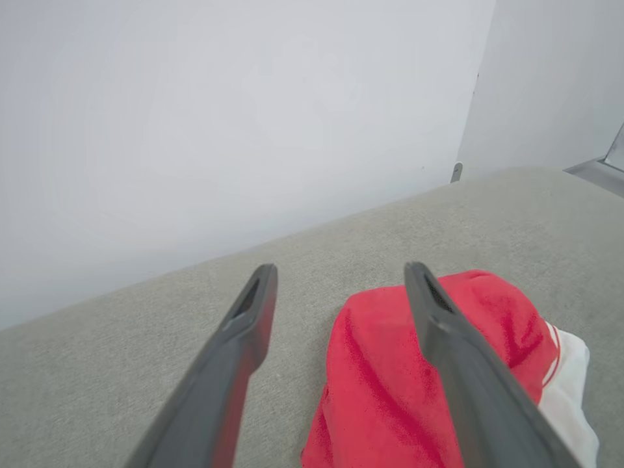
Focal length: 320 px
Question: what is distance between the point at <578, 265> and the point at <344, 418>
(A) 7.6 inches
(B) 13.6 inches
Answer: (B)

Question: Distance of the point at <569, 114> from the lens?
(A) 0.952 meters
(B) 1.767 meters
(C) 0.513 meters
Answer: (A)

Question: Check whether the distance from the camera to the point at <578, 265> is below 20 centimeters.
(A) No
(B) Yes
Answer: (A)

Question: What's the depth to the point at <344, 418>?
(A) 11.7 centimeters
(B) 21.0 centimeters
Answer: (B)

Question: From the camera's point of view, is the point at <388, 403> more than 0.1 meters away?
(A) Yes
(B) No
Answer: (A)

